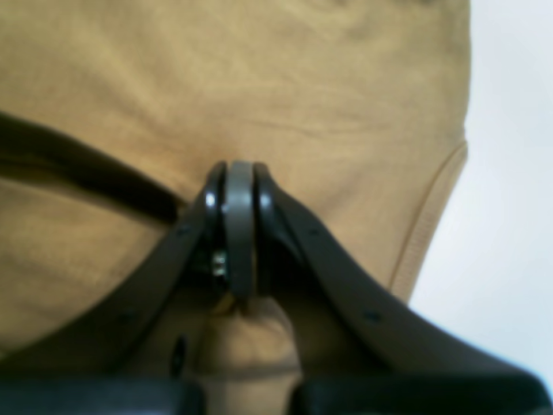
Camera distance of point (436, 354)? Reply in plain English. The camera sees point (436, 354) at a depth of 5.2 centimeters.
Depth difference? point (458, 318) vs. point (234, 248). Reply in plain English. Measured from the camera, point (458, 318) sits behind point (234, 248) by 6.8 centimeters.
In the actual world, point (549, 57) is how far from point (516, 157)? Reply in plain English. The estimated distance from point (516, 157) to point (549, 57) is 5.9 centimeters.
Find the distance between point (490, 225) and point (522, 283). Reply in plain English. The segment joining point (490, 225) and point (522, 283) has a length of 3.7 centimeters.
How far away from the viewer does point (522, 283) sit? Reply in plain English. By my estimate, point (522, 283) is 17.6 centimeters from the camera.
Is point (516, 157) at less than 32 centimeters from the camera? yes
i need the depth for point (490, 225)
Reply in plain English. Along the camera's viewing axis, point (490, 225) is 16.9 centimeters out.
